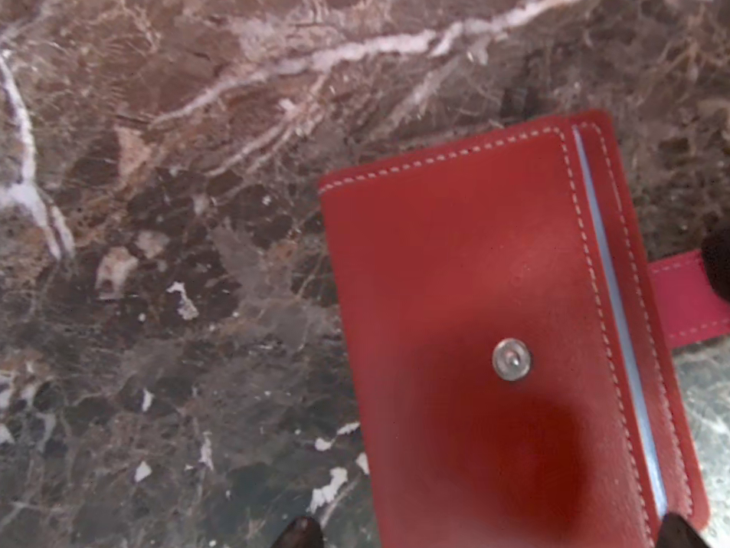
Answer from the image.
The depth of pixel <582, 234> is 114 mm.
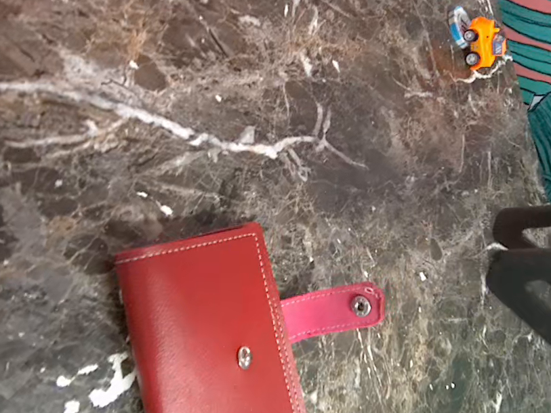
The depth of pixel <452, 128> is 415 mm.
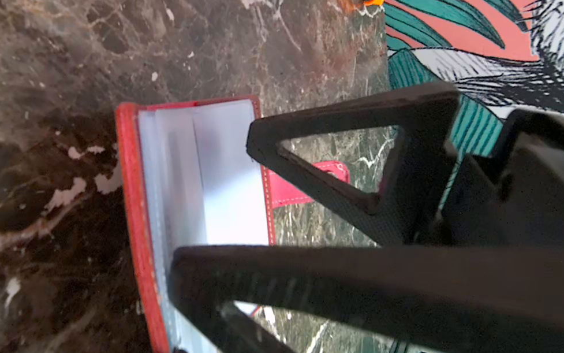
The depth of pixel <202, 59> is 179 mm.
